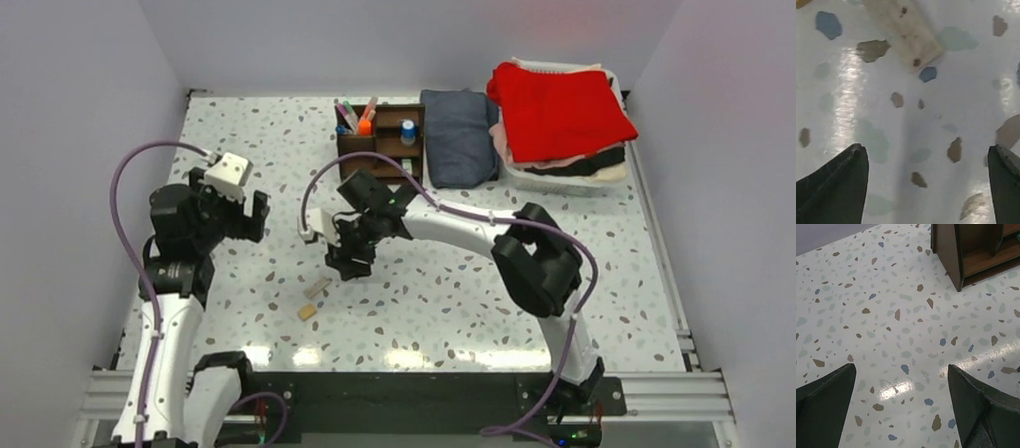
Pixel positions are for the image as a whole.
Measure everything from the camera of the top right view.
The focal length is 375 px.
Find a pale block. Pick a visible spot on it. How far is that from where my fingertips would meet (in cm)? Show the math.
Where the fingertips would meet: pixel (926, 153), depth ≈ 14.9 cm
Pale block: pixel (895, 12), depth ≈ 17.7 cm
Ahead = object depth - fingertip depth = 17.7 - 14.9 = 2.8 cm
Right of the fingertips ≈ -1.5 cm
Down from the fingertips ≈ -6.3 cm
Total distance = √(ahead² + right² + down²) = √(2.8² + (-1.5)² + (-6.3)²) = 7.1 cm
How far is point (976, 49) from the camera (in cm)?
18.8
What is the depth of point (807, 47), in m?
0.193
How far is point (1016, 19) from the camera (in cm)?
18.5
